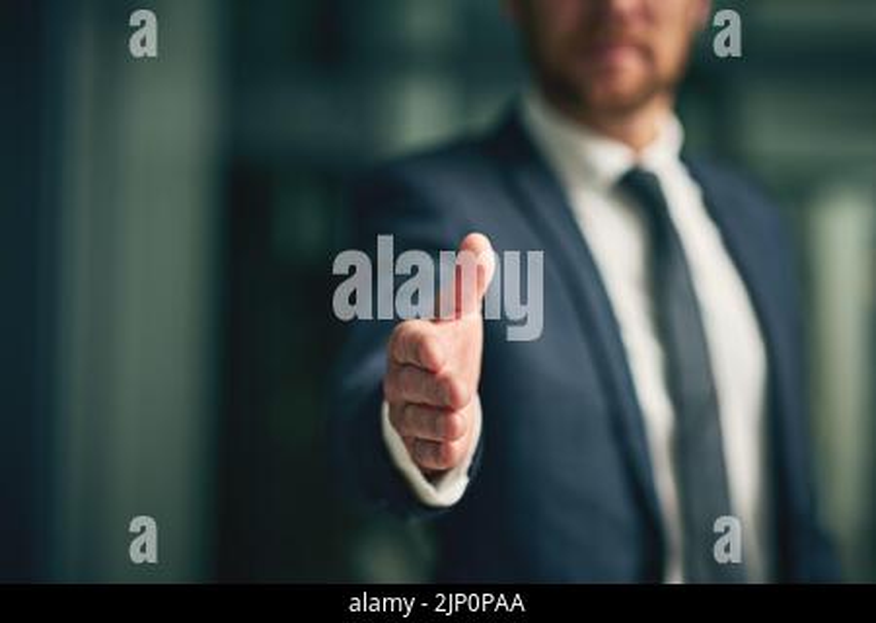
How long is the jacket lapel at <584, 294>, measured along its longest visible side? Approximately 44 cm
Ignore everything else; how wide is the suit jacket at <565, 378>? Approximately 53 cm
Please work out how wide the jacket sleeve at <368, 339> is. Approximately 16 cm
